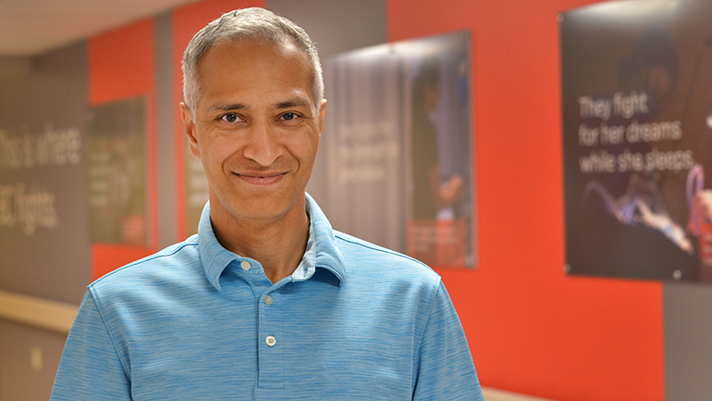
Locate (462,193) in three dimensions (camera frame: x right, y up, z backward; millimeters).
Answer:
(469, 32, -3045)

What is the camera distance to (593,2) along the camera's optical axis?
260cm

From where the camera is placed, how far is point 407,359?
1033mm

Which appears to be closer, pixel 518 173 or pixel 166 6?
pixel 518 173

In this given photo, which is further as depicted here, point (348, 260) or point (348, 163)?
point (348, 163)

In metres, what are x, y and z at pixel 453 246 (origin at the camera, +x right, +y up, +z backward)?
(0.44, -0.21, -3.10)

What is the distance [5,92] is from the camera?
6.70 metres

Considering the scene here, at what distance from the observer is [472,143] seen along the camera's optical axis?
301 cm

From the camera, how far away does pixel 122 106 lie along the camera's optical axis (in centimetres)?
509

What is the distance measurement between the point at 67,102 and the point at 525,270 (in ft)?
14.3

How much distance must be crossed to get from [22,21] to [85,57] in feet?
2.11

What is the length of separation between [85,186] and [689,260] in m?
4.62

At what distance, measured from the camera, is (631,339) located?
2.53m

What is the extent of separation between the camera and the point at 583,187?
2.63 meters

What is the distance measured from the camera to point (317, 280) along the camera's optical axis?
1.07 m

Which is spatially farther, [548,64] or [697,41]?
[548,64]

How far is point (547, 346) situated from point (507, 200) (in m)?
0.62

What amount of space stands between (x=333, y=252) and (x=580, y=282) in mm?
1845

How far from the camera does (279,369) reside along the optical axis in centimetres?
98

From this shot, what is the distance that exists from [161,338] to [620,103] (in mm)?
2027

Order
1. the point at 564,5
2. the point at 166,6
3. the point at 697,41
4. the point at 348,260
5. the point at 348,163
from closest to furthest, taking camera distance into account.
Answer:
the point at 348,260
the point at 697,41
the point at 564,5
the point at 348,163
the point at 166,6

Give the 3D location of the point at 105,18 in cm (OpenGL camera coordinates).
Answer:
(-175, 127, -486)

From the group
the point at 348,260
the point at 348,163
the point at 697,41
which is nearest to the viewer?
the point at 348,260
